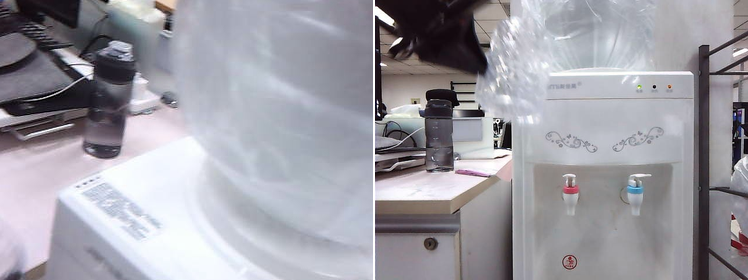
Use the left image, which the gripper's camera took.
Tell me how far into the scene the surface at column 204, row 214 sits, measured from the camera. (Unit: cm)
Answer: 33.2 cm
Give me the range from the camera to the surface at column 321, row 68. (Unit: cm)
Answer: 19.6 cm
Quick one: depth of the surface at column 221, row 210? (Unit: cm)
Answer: 32.1 cm
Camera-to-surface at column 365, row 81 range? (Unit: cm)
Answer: 18.9 cm
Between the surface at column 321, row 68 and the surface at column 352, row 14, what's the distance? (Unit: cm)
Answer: 2.9 cm
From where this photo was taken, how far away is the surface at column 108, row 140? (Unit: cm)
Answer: 76.4 cm
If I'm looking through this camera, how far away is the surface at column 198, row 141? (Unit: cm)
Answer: 30.1 cm
